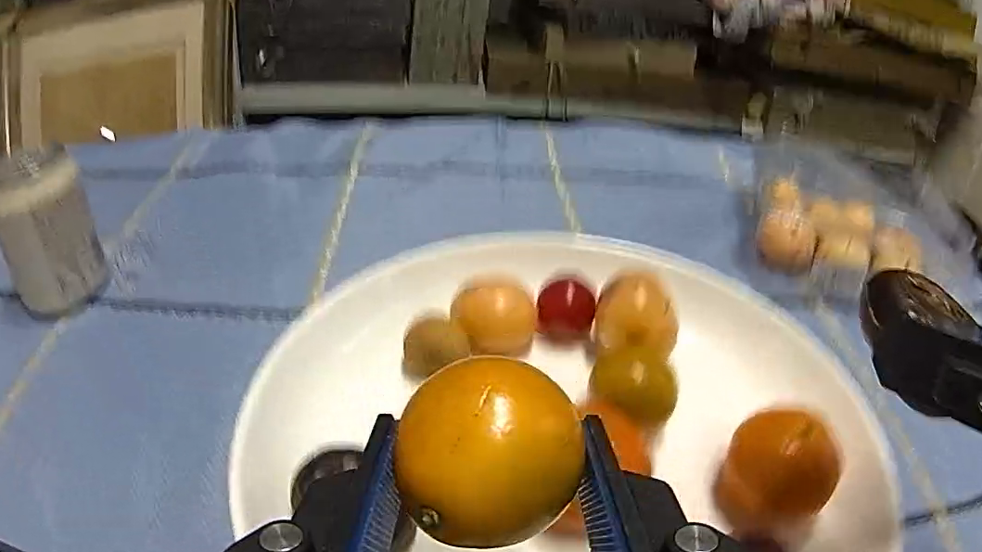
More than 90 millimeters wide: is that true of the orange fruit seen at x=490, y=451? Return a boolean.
false
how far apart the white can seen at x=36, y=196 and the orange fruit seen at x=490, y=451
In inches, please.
They're about 11.4 inches apart.
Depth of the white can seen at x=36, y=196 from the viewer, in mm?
Somewhere near 232 millimeters.
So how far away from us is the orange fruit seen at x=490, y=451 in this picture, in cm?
9.6 centimeters.
